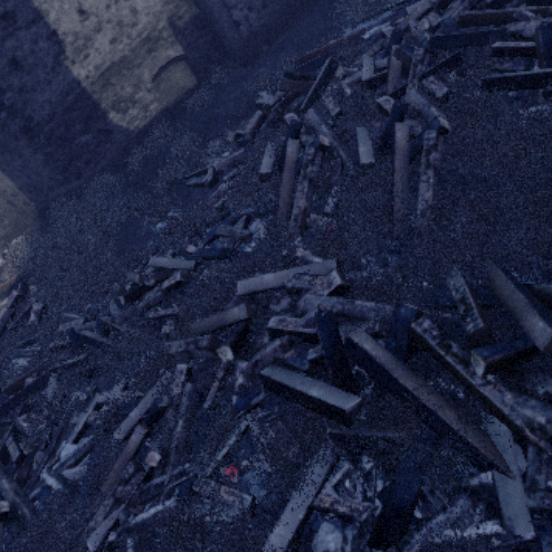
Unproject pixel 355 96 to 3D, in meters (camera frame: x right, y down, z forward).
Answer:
(1.45, -3.30, 9.43)

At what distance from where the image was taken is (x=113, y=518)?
18.7ft

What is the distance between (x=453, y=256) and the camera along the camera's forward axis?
18.4 feet

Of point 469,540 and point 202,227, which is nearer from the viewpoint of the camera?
point 469,540

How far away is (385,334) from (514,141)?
9.68ft

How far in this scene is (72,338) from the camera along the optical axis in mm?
8636

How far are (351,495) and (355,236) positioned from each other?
3.48 metres

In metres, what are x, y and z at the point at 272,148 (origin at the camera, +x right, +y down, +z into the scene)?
(-0.10, -2.44, 9.67)

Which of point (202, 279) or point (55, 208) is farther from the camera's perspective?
point (55, 208)

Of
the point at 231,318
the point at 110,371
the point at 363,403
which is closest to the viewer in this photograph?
the point at 363,403

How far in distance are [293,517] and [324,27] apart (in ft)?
43.2

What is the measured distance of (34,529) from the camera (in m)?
6.08

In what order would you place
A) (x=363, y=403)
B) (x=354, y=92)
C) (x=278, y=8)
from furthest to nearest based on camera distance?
(x=278, y=8), (x=354, y=92), (x=363, y=403)

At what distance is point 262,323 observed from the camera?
6.72m

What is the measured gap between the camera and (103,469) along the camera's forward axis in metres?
6.24

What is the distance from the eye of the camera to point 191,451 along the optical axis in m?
5.82

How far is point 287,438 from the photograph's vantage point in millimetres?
4991

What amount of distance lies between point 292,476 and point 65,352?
18.7ft

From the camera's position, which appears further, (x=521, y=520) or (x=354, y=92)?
(x=354, y=92)

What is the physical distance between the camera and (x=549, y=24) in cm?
705

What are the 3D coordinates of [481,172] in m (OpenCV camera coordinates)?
(2.51, -1.25, 6.30)

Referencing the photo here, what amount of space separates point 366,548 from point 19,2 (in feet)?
47.6

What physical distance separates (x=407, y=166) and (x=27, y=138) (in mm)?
11535
